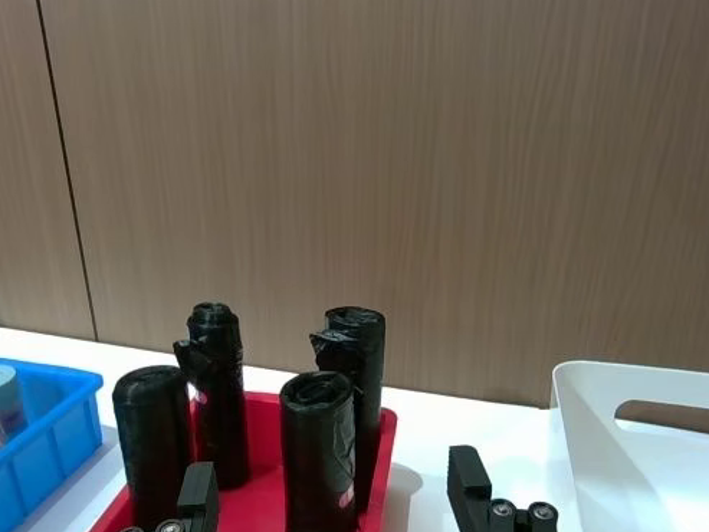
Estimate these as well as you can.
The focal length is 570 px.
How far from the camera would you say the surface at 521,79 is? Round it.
Approx. 0.51 metres
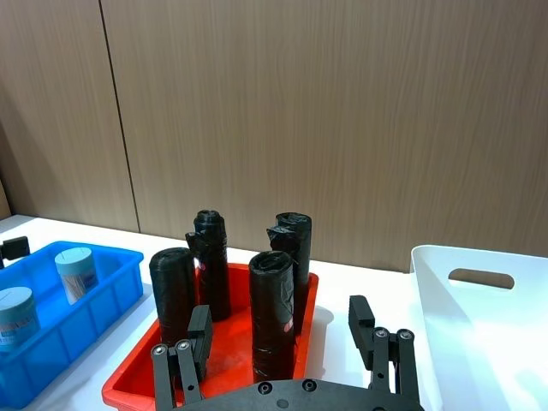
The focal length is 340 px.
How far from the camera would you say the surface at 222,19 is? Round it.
Approx. 0.54 metres
